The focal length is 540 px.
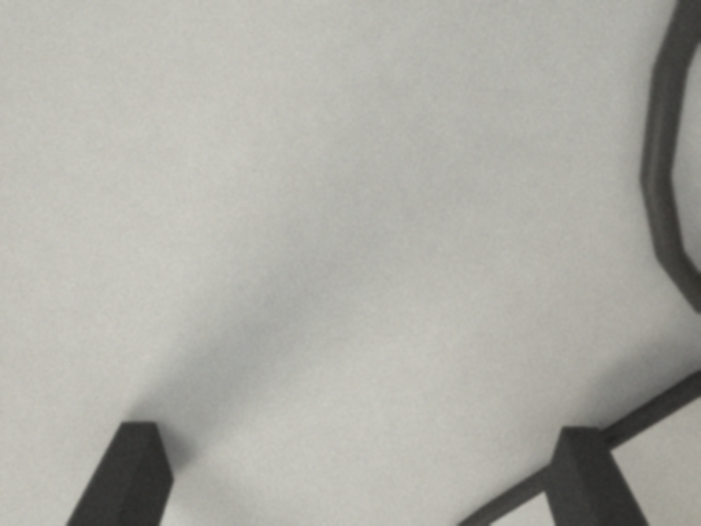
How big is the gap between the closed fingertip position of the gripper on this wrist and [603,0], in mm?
73

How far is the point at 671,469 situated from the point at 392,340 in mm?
64

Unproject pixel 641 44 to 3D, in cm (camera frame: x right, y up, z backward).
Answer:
(3.1, 2.4, -5.8)

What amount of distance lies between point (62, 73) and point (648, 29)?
0.206ft

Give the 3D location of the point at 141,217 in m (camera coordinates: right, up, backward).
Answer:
(-0.026, 0.006, -0.067)

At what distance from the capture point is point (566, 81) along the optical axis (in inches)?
2.37

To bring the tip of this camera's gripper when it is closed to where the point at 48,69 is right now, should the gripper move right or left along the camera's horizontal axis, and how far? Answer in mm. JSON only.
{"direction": "left", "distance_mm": 33}

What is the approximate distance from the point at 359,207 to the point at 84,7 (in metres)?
0.036

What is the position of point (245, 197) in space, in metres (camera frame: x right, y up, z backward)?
(-0.013, 0.008, -0.066)

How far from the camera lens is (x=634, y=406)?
91mm

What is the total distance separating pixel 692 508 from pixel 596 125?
3.52 inches

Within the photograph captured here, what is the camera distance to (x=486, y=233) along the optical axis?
7.1cm

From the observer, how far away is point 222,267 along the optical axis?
0.236ft

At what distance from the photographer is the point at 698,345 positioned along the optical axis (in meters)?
0.084

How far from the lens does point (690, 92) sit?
6.1 cm

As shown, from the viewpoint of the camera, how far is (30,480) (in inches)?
3.75

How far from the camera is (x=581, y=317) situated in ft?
0.260

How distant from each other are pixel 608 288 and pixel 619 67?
0.031m

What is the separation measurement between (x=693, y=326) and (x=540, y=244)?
1.20 inches

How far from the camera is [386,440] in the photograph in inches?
3.66
